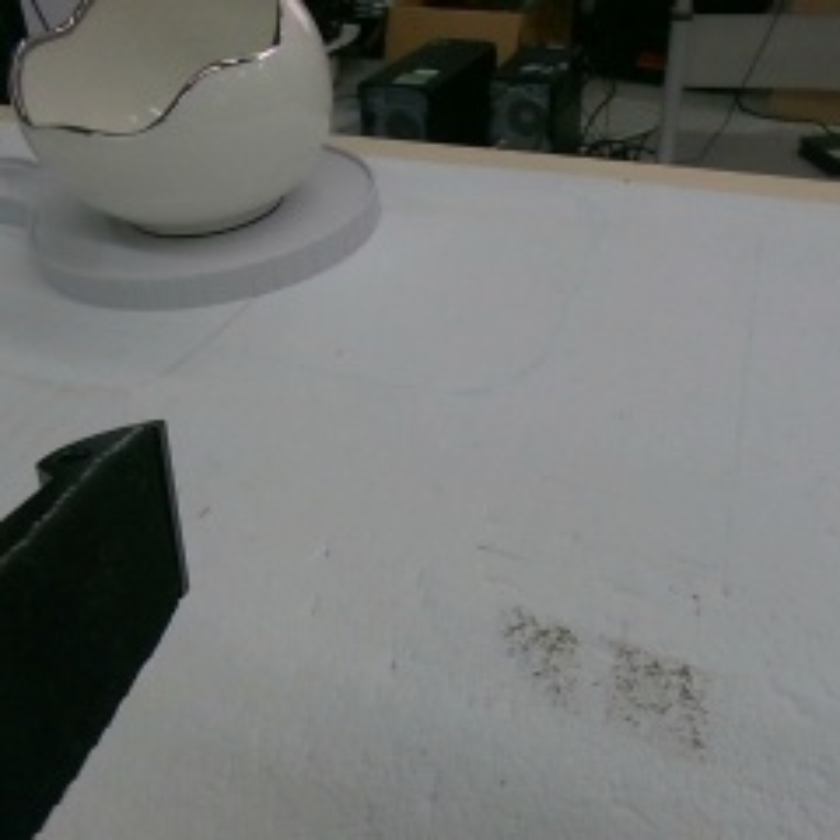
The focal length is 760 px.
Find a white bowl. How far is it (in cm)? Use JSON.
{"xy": [194, 113], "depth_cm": 28.8}
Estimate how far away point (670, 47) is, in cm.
166.6
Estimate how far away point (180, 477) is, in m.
0.241
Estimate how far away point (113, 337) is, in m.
0.307
